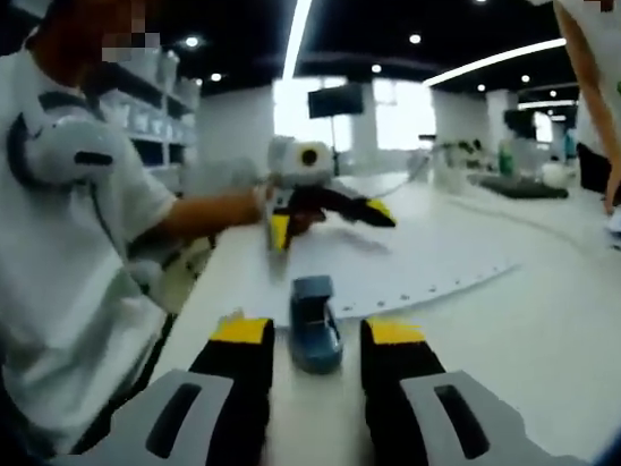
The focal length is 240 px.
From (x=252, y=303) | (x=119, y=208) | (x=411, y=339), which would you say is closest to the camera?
(x=411, y=339)

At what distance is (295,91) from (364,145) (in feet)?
5.530

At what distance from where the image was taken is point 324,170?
1.010 ft

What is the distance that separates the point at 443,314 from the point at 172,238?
483 millimetres

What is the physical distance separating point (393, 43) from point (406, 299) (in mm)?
4594

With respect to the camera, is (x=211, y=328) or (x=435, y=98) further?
(x=435, y=98)

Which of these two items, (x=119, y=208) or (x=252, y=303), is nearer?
(x=252, y=303)

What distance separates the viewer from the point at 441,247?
0.241 meters

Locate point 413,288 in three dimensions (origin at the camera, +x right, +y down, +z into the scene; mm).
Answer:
(83, 47, 182)

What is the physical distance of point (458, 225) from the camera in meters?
0.299

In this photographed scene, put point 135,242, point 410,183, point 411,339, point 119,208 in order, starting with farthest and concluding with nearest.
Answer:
point 410,183 → point 135,242 → point 119,208 → point 411,339

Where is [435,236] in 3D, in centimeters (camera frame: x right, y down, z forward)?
(15.6, 0.7, 27.3)

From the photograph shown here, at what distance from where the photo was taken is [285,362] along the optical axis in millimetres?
126

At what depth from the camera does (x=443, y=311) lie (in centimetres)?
14.7

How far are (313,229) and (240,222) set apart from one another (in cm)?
14.3

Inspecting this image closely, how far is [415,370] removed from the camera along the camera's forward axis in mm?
68

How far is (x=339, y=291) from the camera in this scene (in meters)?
0.193

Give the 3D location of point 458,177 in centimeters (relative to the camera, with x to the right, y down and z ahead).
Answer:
(41.4, -14.7, 57.0)

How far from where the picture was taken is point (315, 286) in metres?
0.134

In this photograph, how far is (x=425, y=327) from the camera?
0.449ft

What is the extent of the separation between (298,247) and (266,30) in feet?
12.062

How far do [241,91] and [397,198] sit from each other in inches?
173.60

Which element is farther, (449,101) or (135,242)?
(449,101)
